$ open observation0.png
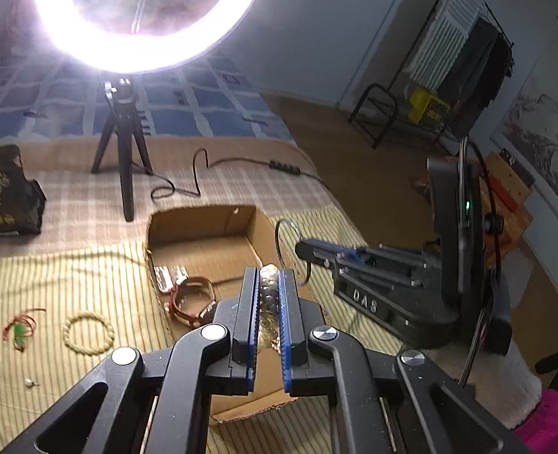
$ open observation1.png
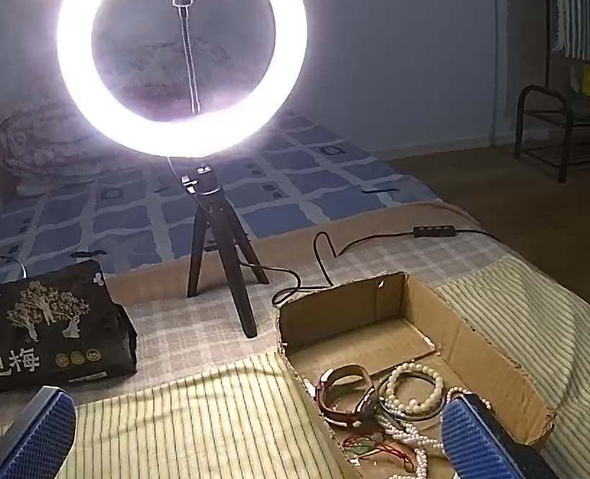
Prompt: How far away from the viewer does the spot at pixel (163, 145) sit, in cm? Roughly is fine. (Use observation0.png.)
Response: 53 cm

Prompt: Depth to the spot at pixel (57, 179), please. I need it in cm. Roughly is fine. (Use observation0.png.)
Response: 37 cm

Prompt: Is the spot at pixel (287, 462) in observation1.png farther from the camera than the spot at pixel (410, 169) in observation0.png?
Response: no

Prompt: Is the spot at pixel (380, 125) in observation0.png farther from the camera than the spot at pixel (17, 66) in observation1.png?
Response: yes

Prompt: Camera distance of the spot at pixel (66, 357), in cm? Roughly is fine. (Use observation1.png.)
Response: 44 cm

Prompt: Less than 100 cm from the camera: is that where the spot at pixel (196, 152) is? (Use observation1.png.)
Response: yes

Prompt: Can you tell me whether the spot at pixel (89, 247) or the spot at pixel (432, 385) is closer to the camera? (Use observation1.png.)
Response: the spot at pixel (432, 385)

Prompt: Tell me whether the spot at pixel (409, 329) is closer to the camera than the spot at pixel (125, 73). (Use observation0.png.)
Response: yes

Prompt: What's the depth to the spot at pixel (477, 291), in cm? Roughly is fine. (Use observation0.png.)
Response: 13 cm

